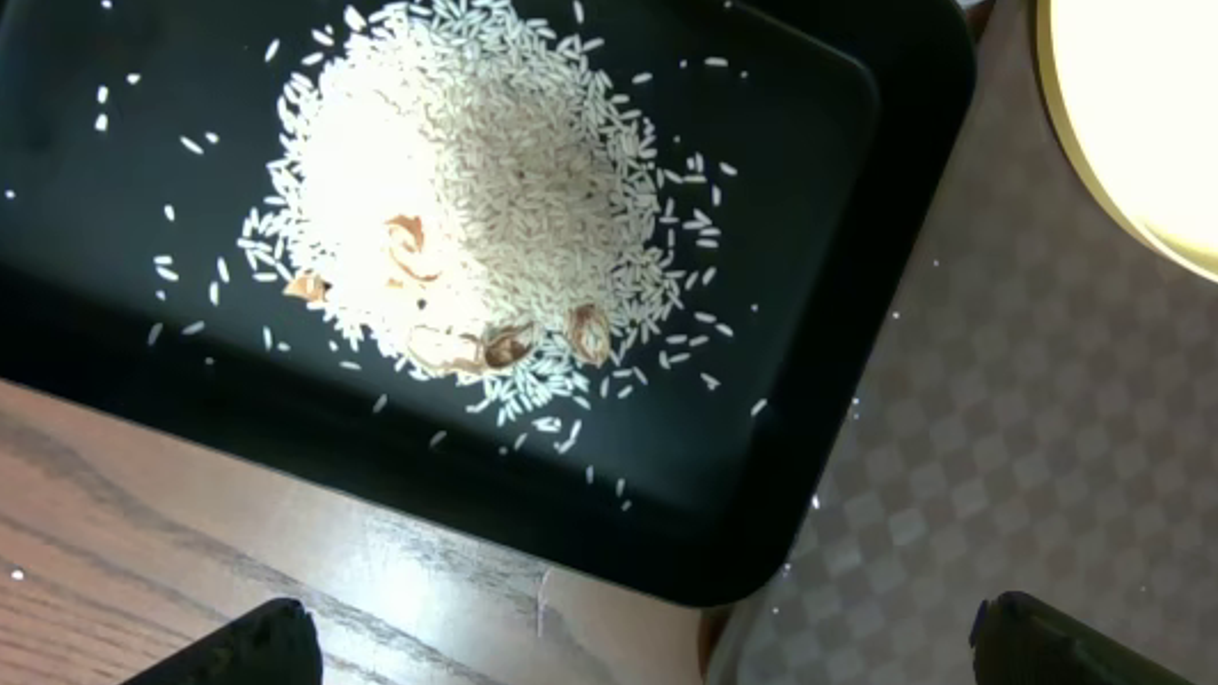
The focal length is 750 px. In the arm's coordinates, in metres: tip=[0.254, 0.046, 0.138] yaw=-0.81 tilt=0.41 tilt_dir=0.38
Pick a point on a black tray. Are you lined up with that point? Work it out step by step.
Black tray: at (28, 294)
Going straight down, the gripper lands at: (568, 442)
Error right in the image: about -0.157 m
Error up in the image: about 0.045 m
Image right, in the arm's axes = (cos(yaw), sin(yaw)) = (cos(-0.81), sin(-0.81)) = (0.689, -0.724)
Image up, in the arm's axes = (-sin(yaw), cos(yaw)) = (0.724, 0.689)
Move = error right * image right + error up * image up = -0.157 * (0.689, -0.724) + 0.045 * (0.724, 0.689) = (-0.076, 0.145) m
Target = tip + move = (0.254, 0.046) + (-0.076, 0.145) = (0.178, 0.191) m
Distance to move = sqrt((-0.076)^2 + 0.145^2) = 0.164 m
Lined up (within 0.02 m)? 0.164 >= 0.02, so no
